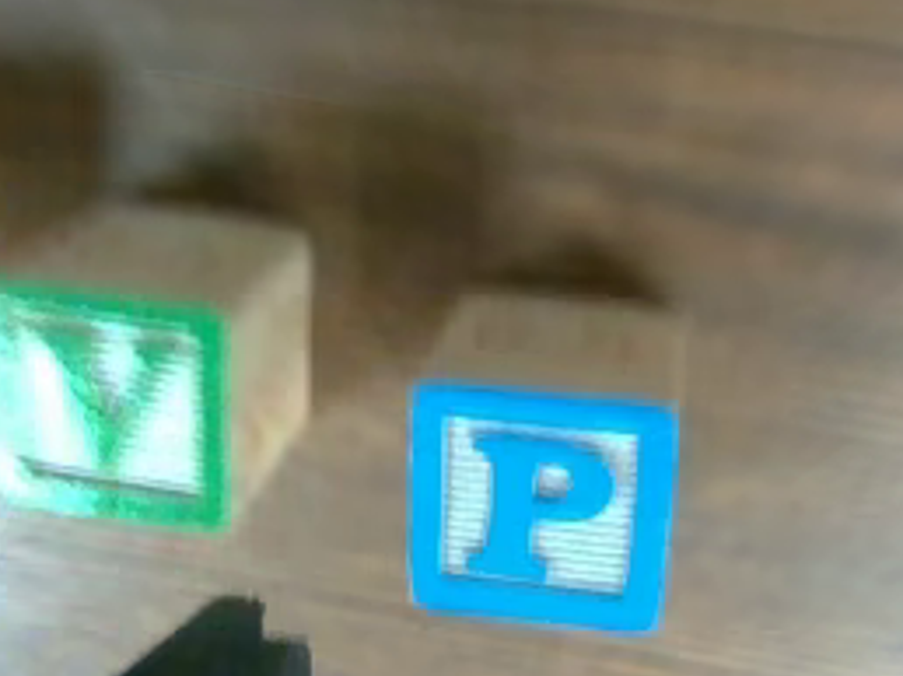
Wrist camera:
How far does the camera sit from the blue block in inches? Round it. 5 inches
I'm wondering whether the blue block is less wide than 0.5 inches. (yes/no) no
